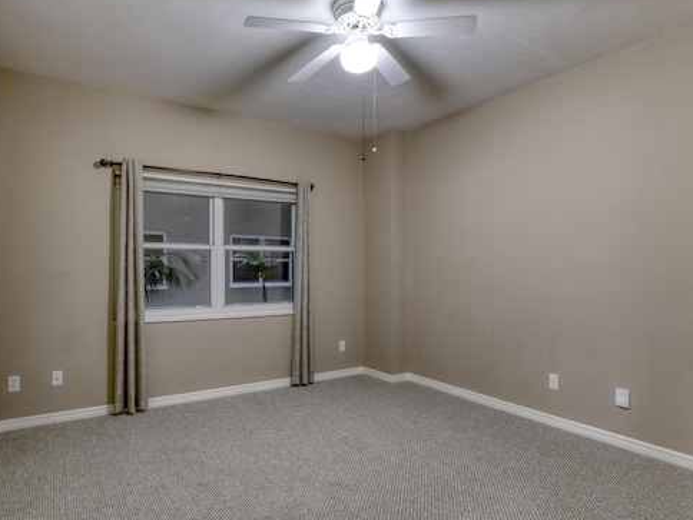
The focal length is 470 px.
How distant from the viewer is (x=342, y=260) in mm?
5071

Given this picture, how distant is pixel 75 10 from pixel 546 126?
3.22 metres

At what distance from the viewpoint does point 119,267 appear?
3697 mm

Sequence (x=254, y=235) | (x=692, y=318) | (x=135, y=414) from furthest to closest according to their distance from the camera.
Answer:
(x=254, y=235) > (x=135, y=414) > (x=692, y=318)

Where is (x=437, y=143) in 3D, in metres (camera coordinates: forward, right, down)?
(4.59, 0.87, -1.11)

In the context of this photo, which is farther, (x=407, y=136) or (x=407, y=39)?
(x=407, y=136)

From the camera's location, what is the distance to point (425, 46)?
3.07 metres

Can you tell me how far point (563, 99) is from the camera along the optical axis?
139 inches

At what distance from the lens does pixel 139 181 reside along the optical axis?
12.4 feet

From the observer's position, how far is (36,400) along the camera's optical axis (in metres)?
3.45

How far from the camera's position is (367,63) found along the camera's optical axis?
2.50 metres

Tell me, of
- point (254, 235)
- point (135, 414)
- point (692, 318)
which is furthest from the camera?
point (254, 235)

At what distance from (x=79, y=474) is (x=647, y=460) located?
338 cm

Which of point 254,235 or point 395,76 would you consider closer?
point 395,76

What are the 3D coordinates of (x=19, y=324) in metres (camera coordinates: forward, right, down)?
(3.40, -2.39, 0.47)

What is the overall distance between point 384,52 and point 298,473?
240cm

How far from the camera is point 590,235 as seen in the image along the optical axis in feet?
11.1

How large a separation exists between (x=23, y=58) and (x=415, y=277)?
366 centimetres

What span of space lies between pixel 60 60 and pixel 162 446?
8.90ft

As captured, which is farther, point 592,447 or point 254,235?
point 254,235

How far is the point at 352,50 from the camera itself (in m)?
2.47

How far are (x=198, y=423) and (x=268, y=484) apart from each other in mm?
1207

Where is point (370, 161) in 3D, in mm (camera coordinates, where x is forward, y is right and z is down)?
(5148, 251, -1065)
